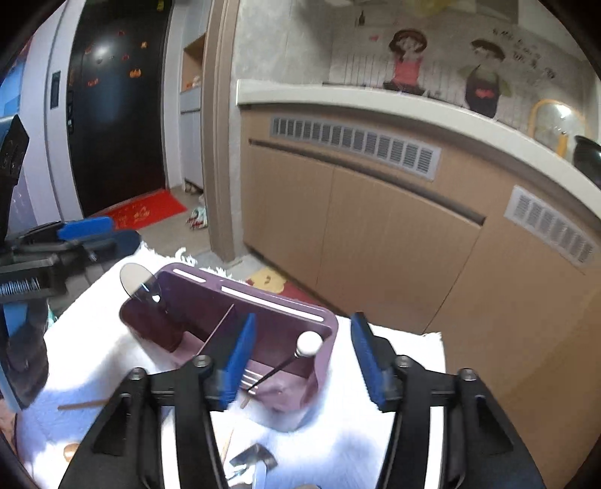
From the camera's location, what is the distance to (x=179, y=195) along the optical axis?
1.887 meters

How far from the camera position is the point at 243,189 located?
3.337 feet

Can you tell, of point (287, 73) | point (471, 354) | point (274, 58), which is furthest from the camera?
point (287, 73)

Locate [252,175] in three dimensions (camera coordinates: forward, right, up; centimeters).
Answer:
(92.7, -20.4, 33.6)

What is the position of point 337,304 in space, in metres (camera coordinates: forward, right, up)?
(0.875, 0.139, -0.189)

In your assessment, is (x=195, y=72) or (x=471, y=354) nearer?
(x=471, y=354)

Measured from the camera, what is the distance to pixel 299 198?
79.2 cm

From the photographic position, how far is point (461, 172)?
398 mm

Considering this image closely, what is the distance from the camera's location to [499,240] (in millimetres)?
382

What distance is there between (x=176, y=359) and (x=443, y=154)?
1.898 ft

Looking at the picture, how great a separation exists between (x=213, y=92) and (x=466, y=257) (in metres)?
1.017

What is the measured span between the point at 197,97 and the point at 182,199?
35.35 inches

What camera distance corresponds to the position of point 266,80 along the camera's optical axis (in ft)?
2.651

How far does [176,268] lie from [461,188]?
0.554 m

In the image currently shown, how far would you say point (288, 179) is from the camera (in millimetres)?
791

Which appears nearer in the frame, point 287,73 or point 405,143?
point 405,143

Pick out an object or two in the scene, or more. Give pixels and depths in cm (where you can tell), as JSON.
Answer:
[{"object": "white ball", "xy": [309, 342], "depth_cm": 17.3}, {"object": "purple utensil holder", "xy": [263, 297], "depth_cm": 19.8}, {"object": "clear dark spoon", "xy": [137, 280]}, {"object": "red mat", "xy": [147, 211], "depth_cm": 162.0}]

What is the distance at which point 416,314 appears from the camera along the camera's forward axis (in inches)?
24.60
